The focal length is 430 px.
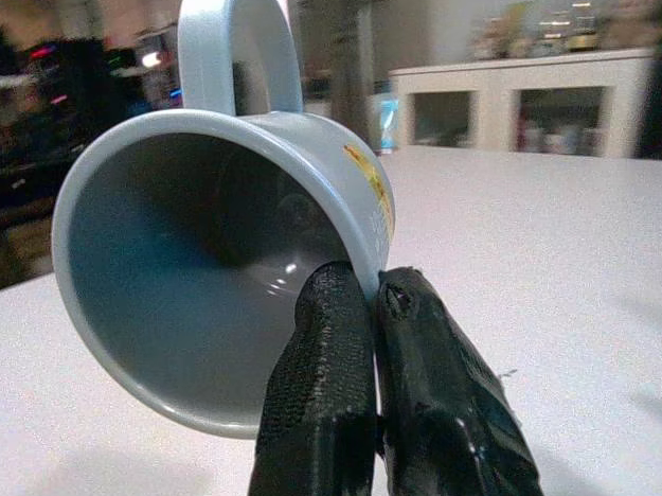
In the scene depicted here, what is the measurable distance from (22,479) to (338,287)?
11.52 inches

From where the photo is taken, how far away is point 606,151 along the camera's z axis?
1.012 m

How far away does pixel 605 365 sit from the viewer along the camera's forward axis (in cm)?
30.7

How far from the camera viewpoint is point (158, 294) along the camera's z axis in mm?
128

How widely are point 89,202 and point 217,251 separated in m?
0.062

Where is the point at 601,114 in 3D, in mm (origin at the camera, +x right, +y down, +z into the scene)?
(696, -343, 1099)

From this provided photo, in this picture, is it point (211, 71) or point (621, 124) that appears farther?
point (621, 124)

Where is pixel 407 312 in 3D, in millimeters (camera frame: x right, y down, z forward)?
(13, 11, 74)

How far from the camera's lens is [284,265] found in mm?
164

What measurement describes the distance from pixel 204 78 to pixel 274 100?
3.7 cm

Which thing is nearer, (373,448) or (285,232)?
(373,448)

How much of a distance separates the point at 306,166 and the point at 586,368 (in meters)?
0.308

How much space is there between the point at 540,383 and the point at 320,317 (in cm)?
28.2

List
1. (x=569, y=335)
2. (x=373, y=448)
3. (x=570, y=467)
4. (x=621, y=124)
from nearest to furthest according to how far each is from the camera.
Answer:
1. (x=373, y=448)
2. (x=570, y=467)
3. (x=569, y=335)
4. (x=621, y=124)

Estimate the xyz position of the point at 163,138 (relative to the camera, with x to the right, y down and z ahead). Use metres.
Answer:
(-0.041, -0.027, 0.106)

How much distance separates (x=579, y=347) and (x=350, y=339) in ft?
1.066

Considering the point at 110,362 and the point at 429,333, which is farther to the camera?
the point at 110,362

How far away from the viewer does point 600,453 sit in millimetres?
244

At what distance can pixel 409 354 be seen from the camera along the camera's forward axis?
0.066m

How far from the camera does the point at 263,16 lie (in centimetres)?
12.1

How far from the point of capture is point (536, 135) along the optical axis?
3.907 ft

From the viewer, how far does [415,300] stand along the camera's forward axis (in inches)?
3.02

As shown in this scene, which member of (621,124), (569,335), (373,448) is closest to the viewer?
(373,448)
